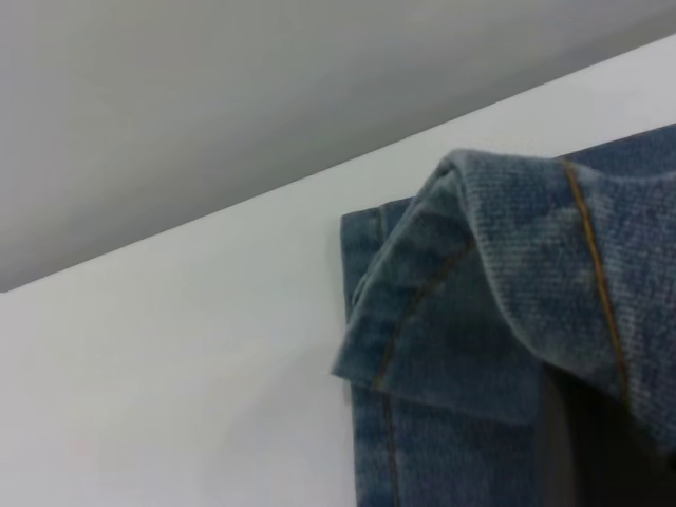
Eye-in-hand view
Depth-wise, the point at (296,116) or the point at (67,51): which comes first?
Of the two, the point at (296,116) and the point at (67,51), the one nearest the camera is the point at (67,51).
The point at (56,58) from the point at (233,66), distance?
The actual distance between the point at (56,58) and the point at (233,66) is close to 78 millimeters.
How far away from the viewer does the point at (354,18) sit?
In this image, the depth of the point at (354,18) is roughly 305 millimeters.
how far away is the point at (448,33) from the camera in this shot
From where the picture was taken, the point at (448,33) is about 320 millimeters away.
the camera and the point at (233,66) less than 100 millimeters apart? (yes/no)
no
What's the camera depth reading for the point at (56,58)?
The camera sees the point at (56,58) at a depth of 292 millimeters.
Measure the point at (448,33) to the point at (296,116), straight line.
As the crow flies, the point at (448,33) to the point at (296,116) is 88 millimeters.
